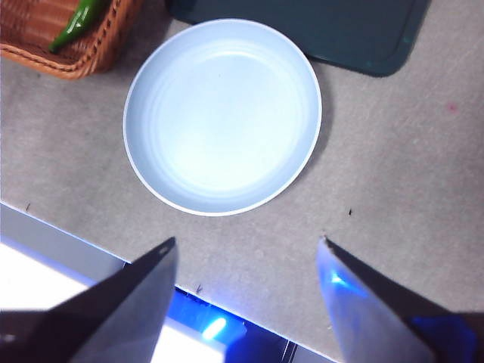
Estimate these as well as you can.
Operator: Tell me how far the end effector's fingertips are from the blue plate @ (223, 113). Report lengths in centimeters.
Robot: 25.5 cm
